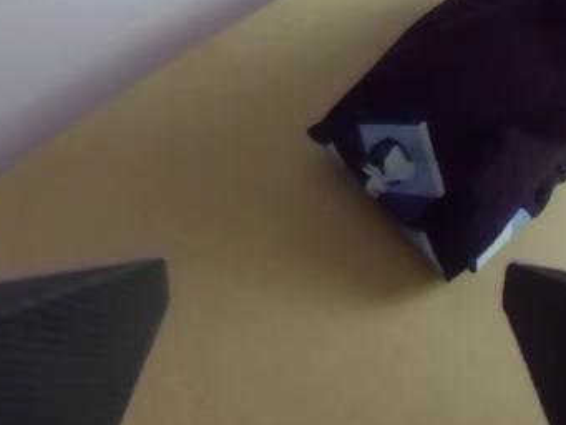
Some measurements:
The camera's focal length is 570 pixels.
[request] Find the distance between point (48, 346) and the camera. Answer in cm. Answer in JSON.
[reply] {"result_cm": 7.1}
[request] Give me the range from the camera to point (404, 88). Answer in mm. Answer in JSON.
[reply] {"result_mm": 365}
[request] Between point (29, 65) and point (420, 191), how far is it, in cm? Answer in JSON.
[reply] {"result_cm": 37.6}
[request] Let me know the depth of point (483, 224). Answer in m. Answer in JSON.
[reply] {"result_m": 0.346}
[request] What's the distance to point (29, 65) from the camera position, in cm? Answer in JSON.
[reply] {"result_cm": 49.1}
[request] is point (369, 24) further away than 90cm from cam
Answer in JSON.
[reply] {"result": false}
